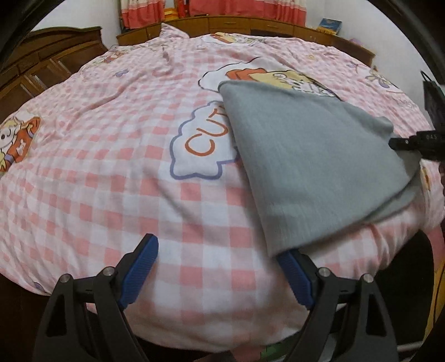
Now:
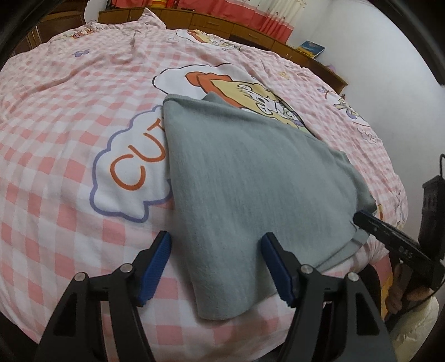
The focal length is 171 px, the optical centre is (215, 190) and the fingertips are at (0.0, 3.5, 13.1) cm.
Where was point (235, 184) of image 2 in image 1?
[290, 141]
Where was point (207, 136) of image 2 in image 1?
[260, 108]
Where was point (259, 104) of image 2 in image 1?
[295, 87]
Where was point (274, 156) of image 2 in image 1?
[318, 121]
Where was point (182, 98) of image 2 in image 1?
[233, 82]
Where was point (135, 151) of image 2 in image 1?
[203, 131]
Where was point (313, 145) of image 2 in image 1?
[351, 111]
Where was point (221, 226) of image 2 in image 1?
[283, 170]
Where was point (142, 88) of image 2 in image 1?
[192, 91]
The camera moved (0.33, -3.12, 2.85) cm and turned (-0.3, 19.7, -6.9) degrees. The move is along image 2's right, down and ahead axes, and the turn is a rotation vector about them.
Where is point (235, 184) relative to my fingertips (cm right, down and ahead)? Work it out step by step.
Match in image 1: (290, 141)
Lens distortion: too large to triangulate
Depth by eye ≈ 11.9 cm
Right of the camera = (x - centre x) * depth / focal length = (235 - 215) * 11.9 / 171 = 1.4 cm
Down from the camera = (y - centre y) * depth / focal length = (184 - 190) * 11.9 / 171 = -0.4 cm
Offset = (right, down, depth) - fingertips = (1.4, -0.4, 11.9) - (0.0, 3.5, 13.1) = (1.4, -3.9, -1.2) cm
Is that point where the fingertips would close? no
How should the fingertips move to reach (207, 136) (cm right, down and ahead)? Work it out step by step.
Match in image 1: (260, 108)
Lens distortion: too large to triangulate
Depth by eye ≈ 13.6 cm
Right of the camera ≈ -0.7 cm
Down from the camera ≈ -4.5 cm
Offset = (right, down, depth) - fingertips = (-0.7, -4.5, 13.6) - (0.0, 3.5, 13.1) = (-0.7, -8.0, 0.5) cm
Is that point where the fingertips would close? no
